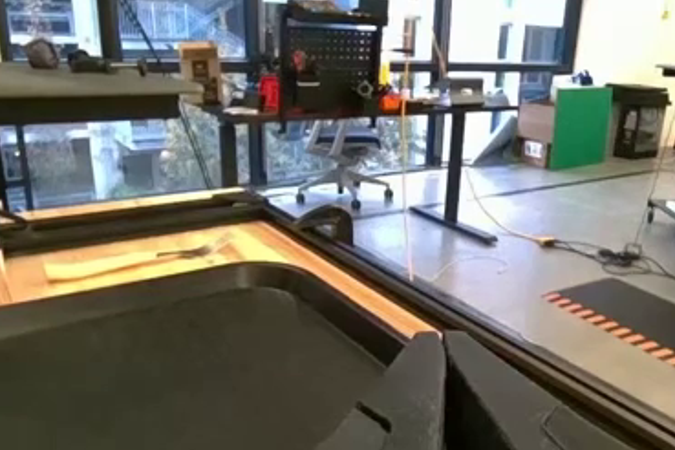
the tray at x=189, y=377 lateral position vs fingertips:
left: 16.0 cm
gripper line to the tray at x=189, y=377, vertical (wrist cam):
down: 18.4 cm
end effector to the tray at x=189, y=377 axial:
28.3 cm
